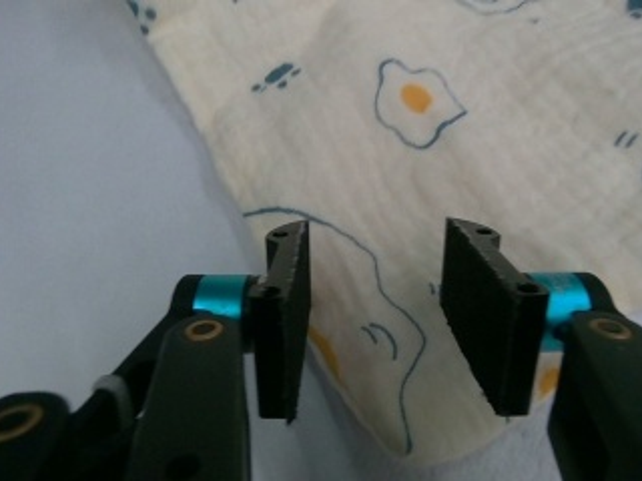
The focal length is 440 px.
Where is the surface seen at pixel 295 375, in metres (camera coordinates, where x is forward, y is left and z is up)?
(0.078, 0.004, -0.024)

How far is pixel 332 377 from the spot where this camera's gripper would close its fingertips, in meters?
0.029

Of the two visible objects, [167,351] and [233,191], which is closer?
[167,351]

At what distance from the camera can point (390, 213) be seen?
4.73 inches

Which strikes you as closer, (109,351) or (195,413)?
(195,413)

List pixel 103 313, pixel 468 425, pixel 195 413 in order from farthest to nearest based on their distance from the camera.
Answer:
pixel 103 313
pixel 468 425
pixel 195 413

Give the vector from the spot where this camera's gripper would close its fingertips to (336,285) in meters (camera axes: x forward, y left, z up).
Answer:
(0.002, 0.008, -0.005)

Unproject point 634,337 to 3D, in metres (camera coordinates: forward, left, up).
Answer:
(0.062, -0.046, -0.014)

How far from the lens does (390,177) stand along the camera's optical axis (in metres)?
0.124

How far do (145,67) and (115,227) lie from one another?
0.198 ft

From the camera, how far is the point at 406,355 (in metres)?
0.106

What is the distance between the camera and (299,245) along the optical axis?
8.8 cm

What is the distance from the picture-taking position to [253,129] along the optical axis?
0.136 m

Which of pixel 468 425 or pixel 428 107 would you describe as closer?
pixel 468 425

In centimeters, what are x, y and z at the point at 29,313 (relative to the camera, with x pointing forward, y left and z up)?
(12.2, 8.1, -2.0)

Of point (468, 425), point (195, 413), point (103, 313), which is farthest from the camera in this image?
point (103, 313)

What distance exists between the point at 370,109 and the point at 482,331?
3.22 inches

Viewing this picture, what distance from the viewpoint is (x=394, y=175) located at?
124 millimetres

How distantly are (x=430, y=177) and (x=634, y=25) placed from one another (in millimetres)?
86

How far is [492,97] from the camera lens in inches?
5.15

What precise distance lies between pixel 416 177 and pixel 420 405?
0.061m

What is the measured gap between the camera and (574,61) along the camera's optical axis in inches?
5.21

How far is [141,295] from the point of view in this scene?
0.393 ft

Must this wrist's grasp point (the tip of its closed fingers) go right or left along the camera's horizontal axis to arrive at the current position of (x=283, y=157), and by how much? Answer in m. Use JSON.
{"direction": "left", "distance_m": 0.023}

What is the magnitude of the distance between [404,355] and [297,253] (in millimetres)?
41

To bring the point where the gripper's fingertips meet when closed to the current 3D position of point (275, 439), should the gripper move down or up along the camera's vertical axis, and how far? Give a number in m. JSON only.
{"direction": "down", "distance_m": 0.040}
